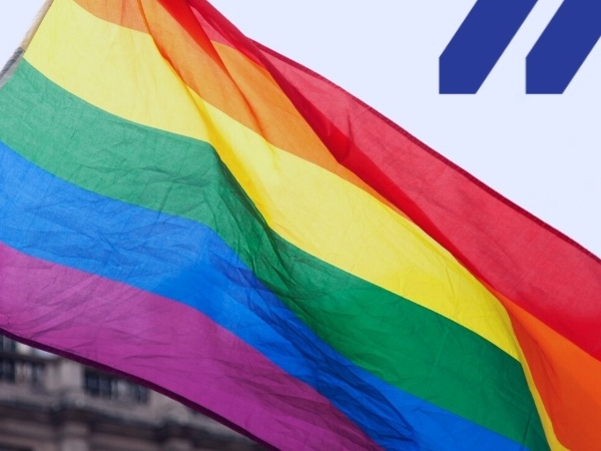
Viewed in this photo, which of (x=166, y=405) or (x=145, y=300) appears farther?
(x=166, y=405)

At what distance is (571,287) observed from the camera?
10159 mm

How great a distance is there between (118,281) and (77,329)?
392 mm

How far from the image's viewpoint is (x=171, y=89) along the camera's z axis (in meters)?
10.0

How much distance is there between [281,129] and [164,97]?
69cm

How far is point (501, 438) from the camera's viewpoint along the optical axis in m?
9.79

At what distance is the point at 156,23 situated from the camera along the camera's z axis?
10103 mm

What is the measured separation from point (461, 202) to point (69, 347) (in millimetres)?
2430

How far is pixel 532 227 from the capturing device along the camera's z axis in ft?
33.5

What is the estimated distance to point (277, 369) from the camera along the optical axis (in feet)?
31.4

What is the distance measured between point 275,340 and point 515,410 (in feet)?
4.57

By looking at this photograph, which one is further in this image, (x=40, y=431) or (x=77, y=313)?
(x=40, y=431)

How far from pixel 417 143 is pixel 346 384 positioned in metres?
1.52

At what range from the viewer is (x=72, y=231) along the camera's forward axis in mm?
9610

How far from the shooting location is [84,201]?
967cm

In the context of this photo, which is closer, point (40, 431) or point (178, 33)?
point (178, 33)

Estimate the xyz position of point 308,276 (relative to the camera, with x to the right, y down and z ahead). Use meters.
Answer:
(0.04, 0.28, 9.78)

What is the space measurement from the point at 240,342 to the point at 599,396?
2.10m

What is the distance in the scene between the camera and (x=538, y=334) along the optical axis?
10053 millimetres

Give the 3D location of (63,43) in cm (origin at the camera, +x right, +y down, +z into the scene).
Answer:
(-134, -103, 1001)

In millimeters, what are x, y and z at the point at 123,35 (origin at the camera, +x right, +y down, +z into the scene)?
(-1004, -1078, 10052)
